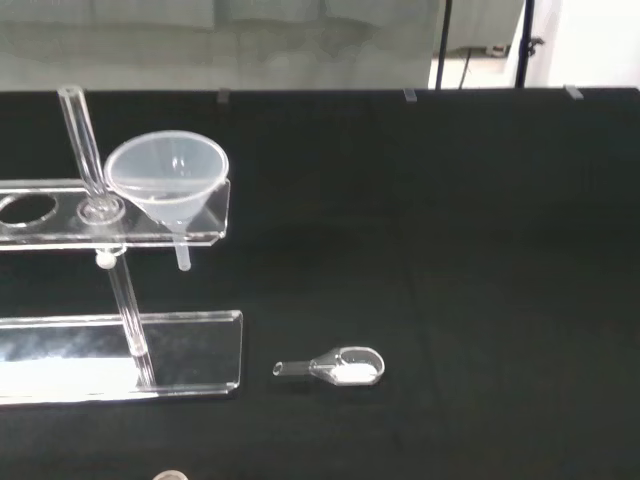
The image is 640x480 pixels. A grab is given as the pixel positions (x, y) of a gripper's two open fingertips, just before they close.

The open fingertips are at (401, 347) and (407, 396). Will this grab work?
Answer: No

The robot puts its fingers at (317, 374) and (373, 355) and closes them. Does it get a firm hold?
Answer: No

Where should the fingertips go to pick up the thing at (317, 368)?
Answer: [[346, 386], [349, 345]]

